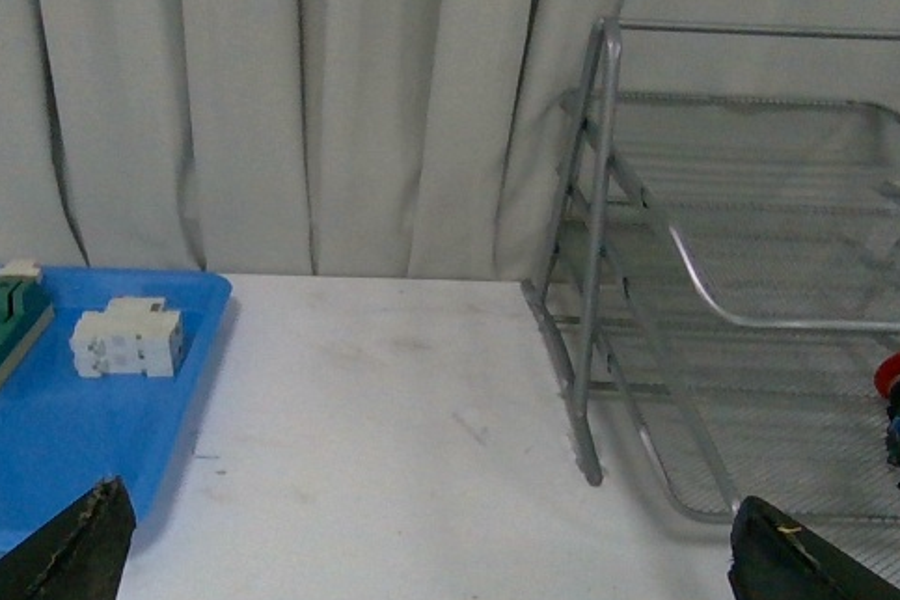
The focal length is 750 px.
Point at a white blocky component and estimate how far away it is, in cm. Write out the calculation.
Pixel: (131, 340)
Edges: (71, 338), (181, 335)
Size in the image = √((181 − 71)² + (338 − 335)²) = 110 px
Actual size ≈ 8.3 cm
Distance from the camera = focal length × actual size ÷ size in the image = 750 × 8.3 ÷ 110 = 56.6 cm
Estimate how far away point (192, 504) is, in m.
0.47
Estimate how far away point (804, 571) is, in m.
0.08
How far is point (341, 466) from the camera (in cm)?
50.4
